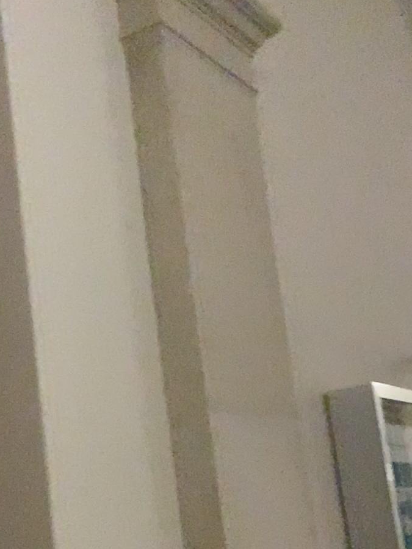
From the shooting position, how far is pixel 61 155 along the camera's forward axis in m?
2.22

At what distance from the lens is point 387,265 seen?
4.34m

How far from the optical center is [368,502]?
3.15 meters

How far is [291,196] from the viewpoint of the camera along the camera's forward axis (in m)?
3.44

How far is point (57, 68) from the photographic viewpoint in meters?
2.29

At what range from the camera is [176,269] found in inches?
94.1

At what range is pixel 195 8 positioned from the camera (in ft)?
8.93

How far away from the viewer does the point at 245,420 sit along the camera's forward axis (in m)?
2.46

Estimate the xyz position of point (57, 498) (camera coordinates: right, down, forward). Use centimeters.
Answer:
(-29, 44, 189)

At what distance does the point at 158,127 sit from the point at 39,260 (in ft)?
1.97

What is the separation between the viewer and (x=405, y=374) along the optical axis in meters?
4.15

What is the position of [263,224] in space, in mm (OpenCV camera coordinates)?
(166, -145, 2891)

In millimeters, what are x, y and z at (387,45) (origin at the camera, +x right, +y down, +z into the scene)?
(915, -1158, 5202)

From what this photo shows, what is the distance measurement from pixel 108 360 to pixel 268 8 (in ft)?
6.53
